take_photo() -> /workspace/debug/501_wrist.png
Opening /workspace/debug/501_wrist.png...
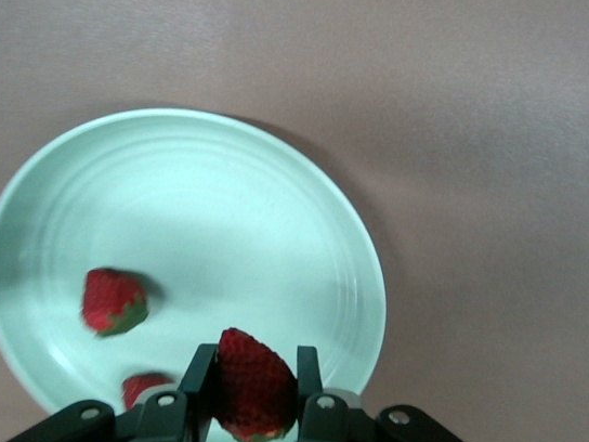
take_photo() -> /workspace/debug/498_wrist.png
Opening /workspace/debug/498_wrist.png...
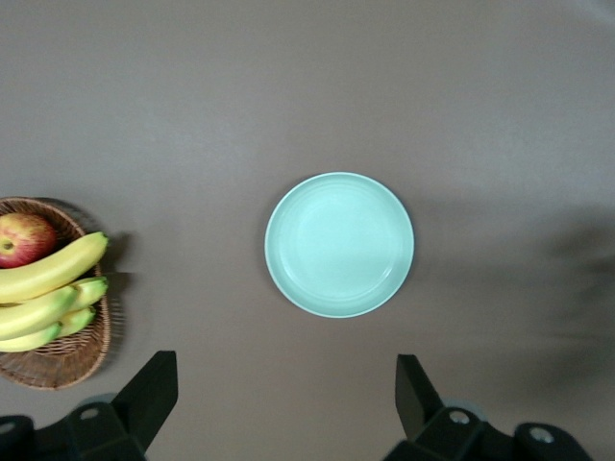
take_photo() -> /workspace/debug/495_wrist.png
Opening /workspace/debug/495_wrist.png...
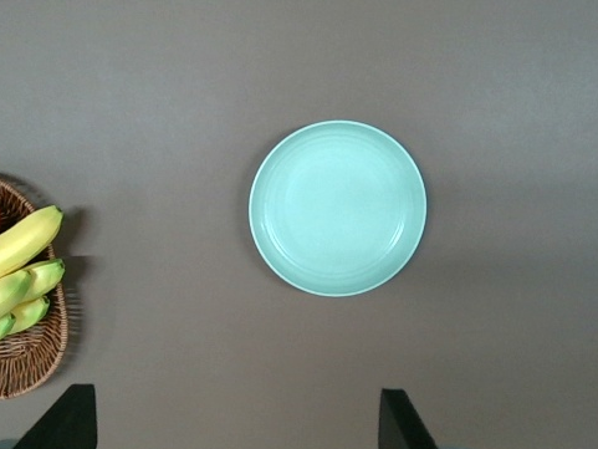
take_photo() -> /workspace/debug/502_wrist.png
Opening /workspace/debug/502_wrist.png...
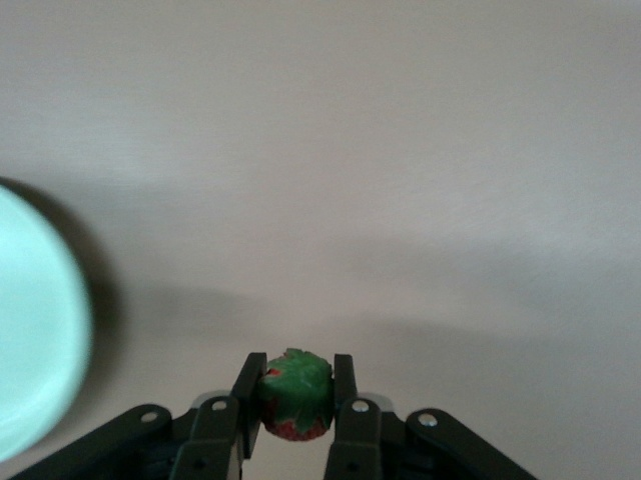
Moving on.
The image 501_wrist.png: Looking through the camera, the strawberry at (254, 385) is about 0.14 m away.
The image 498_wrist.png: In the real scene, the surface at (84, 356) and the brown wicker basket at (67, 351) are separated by 0.03 m, point to point.
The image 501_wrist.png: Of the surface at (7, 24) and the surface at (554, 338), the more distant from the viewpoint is the surface at (554, 338).
